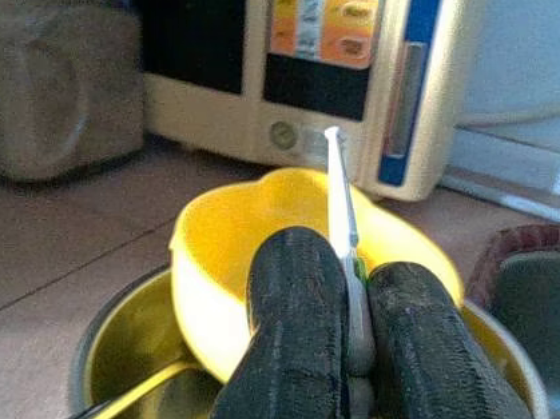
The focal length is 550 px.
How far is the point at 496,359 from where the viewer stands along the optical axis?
0.650 feet

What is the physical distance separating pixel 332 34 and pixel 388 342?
28.2 centimetres

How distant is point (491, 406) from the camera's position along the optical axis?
59mm

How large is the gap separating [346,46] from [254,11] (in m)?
0.06

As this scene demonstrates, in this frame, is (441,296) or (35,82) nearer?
(441,296)

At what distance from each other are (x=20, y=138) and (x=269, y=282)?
289 millimetres

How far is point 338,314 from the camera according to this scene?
0.08 meters

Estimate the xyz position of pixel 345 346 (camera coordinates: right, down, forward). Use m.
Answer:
(0.009, 0.019, 0.072)

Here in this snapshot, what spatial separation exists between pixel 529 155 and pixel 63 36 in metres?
0.36

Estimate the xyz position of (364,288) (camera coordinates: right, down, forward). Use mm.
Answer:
(15, 15, 96)

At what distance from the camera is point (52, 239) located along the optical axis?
301 mm

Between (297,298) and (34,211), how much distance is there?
0.955ft

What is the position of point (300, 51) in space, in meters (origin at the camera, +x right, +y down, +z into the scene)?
(0.013, -0.097, 0.340)

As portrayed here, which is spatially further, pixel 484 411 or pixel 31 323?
pixel 31 323

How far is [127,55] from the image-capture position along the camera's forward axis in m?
0.37

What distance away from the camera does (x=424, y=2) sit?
30.2cm

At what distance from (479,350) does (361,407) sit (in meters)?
0.02

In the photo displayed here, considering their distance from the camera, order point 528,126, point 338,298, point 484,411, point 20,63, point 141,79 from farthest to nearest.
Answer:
point 528,126 → point 141,79 → point 20,63 → point 338,298 → point 484,411

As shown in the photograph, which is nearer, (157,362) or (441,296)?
(441,296)

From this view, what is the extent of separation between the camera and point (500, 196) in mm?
409

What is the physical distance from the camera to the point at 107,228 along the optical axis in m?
0.32

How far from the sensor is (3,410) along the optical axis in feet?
0.63

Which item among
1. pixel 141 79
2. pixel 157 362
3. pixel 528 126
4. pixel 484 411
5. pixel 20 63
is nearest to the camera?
pixel 484 411
